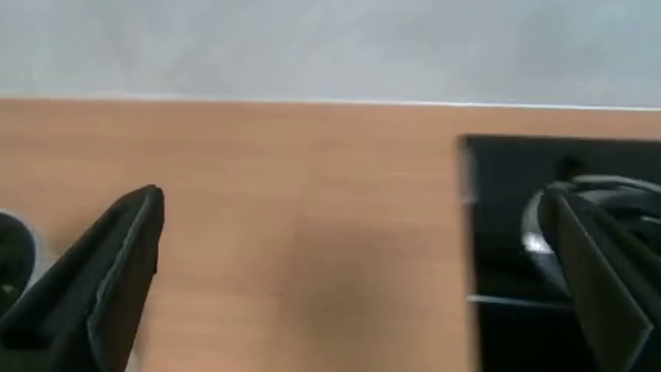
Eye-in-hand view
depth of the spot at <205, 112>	73 cm
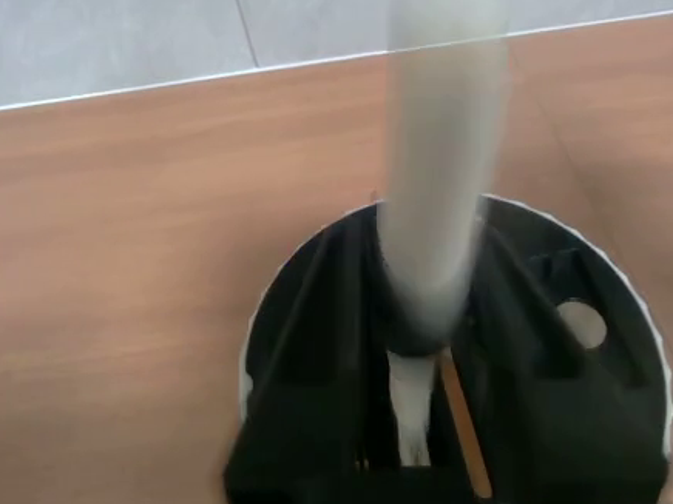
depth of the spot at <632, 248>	43 cm
